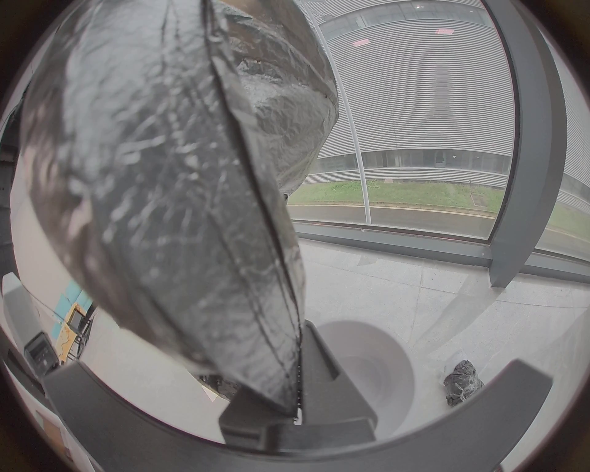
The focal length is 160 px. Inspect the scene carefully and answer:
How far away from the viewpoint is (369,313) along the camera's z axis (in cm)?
44.2

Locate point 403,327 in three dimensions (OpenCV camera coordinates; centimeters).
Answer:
(31.5, 26.3, 36.6)

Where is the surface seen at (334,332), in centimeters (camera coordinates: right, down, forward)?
(7.2, 17.4, 25.7)

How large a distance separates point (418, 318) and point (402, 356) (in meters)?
0.28

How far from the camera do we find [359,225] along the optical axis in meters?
0.69

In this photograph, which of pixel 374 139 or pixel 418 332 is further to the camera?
pixel 374 139

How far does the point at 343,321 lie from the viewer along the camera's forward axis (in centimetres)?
24.4

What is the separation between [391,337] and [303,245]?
24.48 inches

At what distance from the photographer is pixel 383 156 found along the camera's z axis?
0.47 m

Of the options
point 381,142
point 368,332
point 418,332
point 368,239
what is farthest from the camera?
point 368,239

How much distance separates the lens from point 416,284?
1.445 ft

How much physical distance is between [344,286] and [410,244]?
29.4cm

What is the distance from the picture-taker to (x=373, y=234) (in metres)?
0.62

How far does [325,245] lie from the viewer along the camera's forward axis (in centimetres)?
74.5

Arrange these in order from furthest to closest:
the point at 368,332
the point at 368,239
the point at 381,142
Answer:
the point at 368,239 → the point at 381,142 → the point at 368,332

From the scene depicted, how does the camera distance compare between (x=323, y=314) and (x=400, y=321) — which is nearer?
(x=400, y=321)

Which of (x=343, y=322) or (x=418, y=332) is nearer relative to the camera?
(x=343, y=322)

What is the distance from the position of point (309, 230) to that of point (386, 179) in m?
0.42

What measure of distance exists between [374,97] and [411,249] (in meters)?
0.55

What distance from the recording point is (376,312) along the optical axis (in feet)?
1.43

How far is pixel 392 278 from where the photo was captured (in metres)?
0.49

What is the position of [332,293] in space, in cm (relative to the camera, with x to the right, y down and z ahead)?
(13.7, 20.6, 54.9)

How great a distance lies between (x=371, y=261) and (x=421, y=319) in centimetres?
27.7
